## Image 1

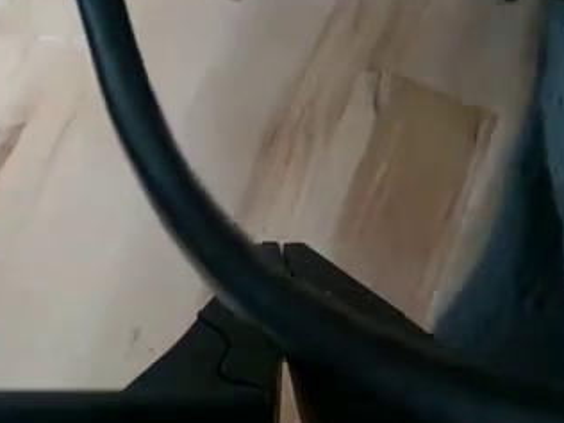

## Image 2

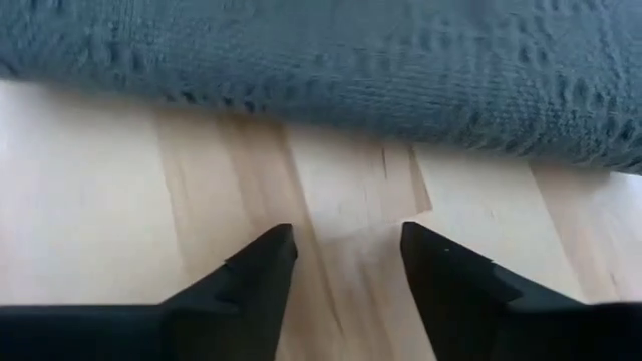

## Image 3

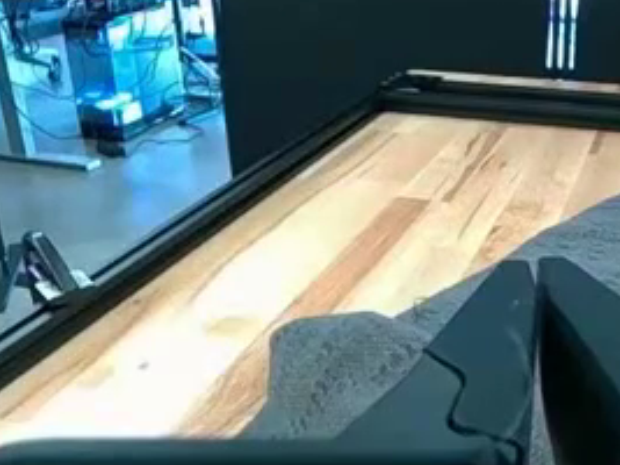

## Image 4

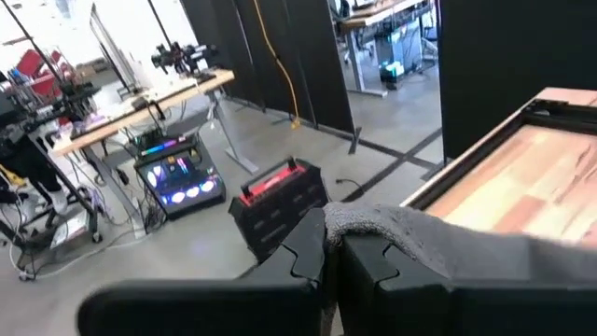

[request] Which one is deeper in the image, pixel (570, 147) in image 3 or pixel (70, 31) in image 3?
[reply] Pixel (70, 31) in image 3 is more distant.
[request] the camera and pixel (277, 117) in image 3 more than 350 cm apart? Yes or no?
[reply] no
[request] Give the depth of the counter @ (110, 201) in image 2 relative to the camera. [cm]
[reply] Roughly 10.4 cm.
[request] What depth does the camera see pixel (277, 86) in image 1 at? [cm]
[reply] It's about 18.9 cm away.
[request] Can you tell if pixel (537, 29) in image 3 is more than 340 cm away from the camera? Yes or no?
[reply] no
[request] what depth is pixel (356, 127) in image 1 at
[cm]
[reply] The depth is 18.8 cm.
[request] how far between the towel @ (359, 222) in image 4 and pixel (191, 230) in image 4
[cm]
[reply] Straight line: 237.3 cm.
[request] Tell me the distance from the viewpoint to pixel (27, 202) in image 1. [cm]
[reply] Roughly 17.7 cm from the viewpoint.
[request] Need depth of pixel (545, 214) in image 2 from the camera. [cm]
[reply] Roughly 12.1 cm from the viewpoint.
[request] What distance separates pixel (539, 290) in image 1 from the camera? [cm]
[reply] It's 16.9 cm away.
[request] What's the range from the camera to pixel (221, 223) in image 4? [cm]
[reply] 223.7 cm from the camera.
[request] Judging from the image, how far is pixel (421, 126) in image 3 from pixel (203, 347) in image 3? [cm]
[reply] It comes to 41.4 cm.
